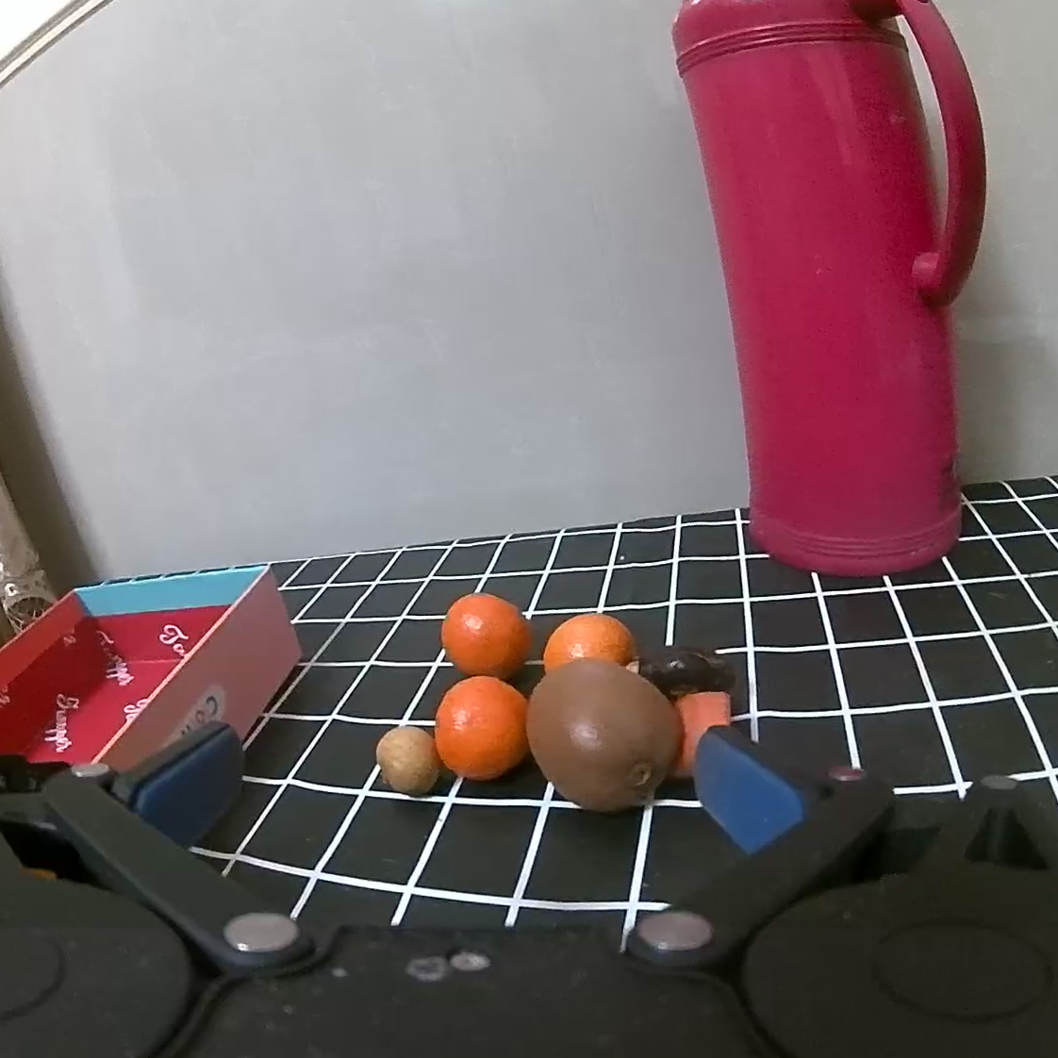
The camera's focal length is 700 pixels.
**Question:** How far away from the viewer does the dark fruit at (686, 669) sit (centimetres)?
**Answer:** I'd say 25.2 cm.

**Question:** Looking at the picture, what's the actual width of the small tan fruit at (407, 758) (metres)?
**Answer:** Something like 0.024 m.

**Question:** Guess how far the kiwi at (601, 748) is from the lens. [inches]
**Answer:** I'd say 8.9 in.

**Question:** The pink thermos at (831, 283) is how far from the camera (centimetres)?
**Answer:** I'd say 27.8 cm.

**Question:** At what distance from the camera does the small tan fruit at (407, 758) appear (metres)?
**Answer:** 0.266 m.

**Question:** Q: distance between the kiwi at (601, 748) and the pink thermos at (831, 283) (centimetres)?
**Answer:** roughly 23.6 cm

